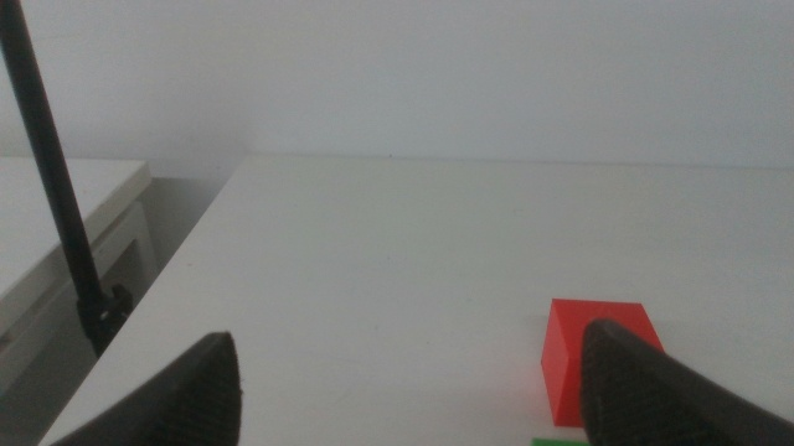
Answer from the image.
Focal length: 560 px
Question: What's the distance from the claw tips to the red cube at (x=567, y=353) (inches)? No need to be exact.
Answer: 8 in

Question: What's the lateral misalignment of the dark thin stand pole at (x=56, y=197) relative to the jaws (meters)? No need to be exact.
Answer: Left: 0.28 m

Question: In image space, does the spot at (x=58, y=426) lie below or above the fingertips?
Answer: Below

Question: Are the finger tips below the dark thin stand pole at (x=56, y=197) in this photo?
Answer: Yes

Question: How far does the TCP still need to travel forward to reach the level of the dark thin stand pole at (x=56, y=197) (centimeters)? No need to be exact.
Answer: 33 cm

